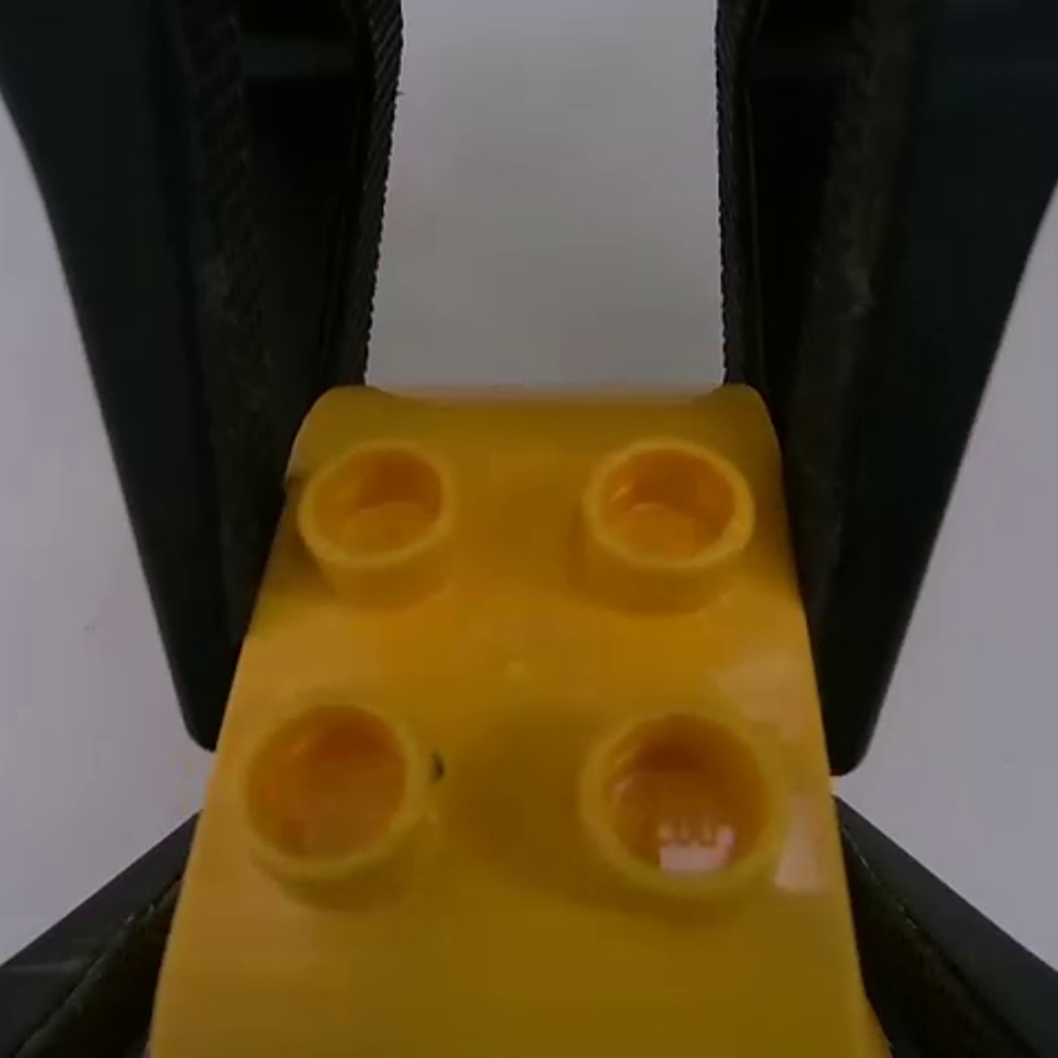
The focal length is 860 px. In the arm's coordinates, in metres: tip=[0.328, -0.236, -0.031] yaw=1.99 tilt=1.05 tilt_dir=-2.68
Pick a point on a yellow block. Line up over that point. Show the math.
Yellow block: pixel (523, 664)
Spot straight below the gripper: (512, 849)
Offset right in the image ≈ 0.004 m
Offset up in the image ≈ -0.003 m
Image right, in the arm's axes = (cos(yaw), sin(yaw)) = (cos(1.99), sin(1.99)) = (-0.407, 0.913)
Image up, in the arm's axes = (-sin(yaw), cos(yaw)) = (-0.913, -0.407)
Move = offset right · image right + offset up · image up = 0.004 · (-0.407, 0.913) + (-0.003) · (-0.913, -0.407) = (0.001, 0.005) m
New position = tip + move = (0.328, -0.236) + (0.001, 0.005) = (0.329, -0.231) m
Length of the move = √(0.001² + 0.005²) = 0.005 m
Lined up before the move (within 0.02 m)? 0.005 < 0.02, so yes
